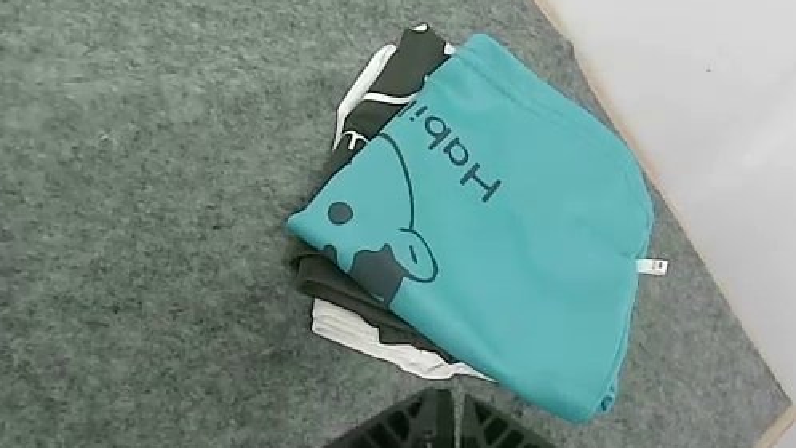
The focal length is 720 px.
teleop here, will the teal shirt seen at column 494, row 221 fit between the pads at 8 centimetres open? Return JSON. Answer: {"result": false}
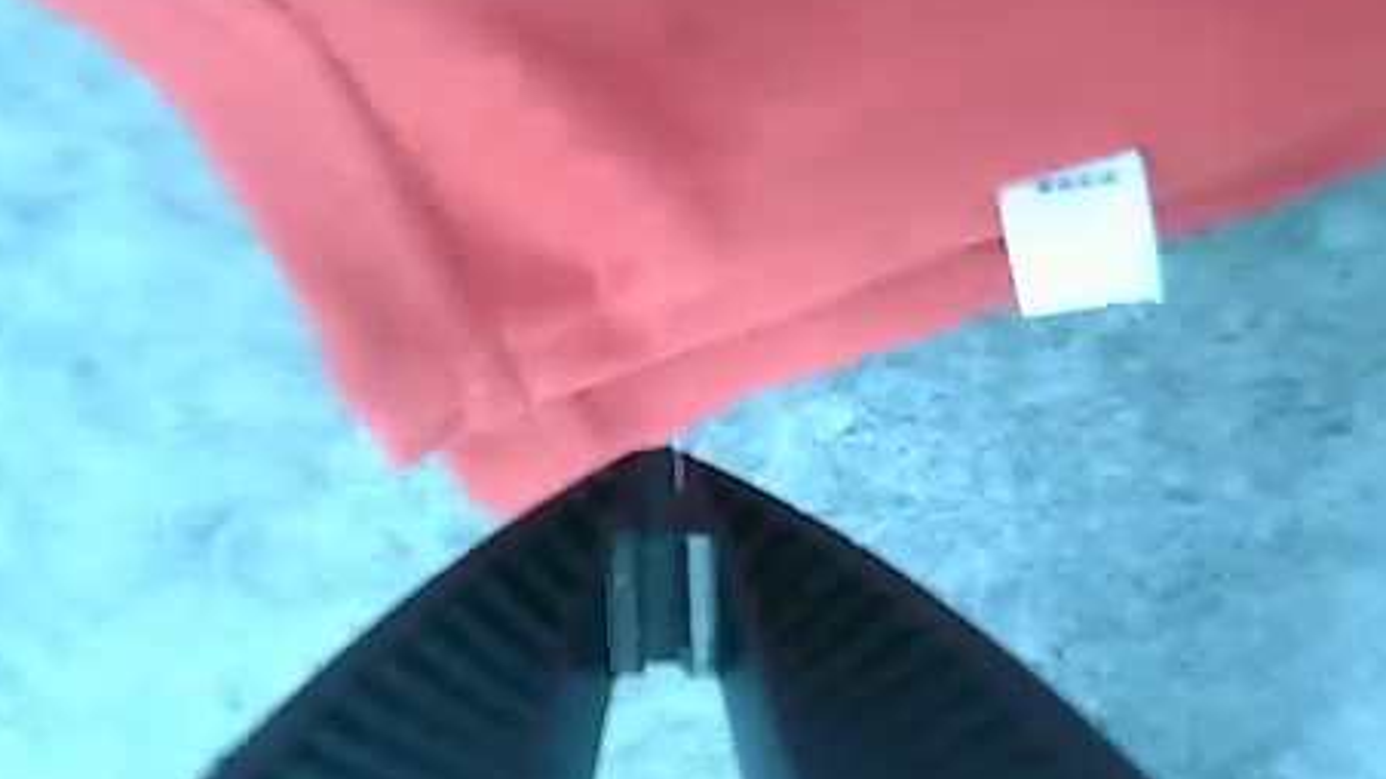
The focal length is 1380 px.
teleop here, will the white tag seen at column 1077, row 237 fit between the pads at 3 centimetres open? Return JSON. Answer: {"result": true}
